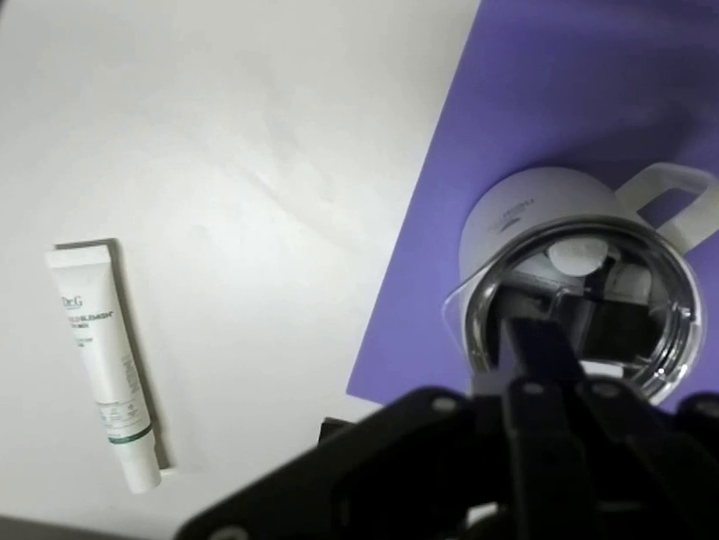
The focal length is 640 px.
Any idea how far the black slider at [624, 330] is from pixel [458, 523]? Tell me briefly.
Looks like 13.4 centimetres.
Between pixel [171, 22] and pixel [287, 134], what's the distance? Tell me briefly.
My estimate is 7.0 centimetres.
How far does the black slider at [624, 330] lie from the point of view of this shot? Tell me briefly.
22.6 centimetres from the camera.
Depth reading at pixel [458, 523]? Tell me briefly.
Approximately 12.1 centimetres.
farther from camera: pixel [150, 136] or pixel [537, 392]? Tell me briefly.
pixel [150, 136]
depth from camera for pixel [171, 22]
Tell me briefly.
It's 30.4 centimetres away.
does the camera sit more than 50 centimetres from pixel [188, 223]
no
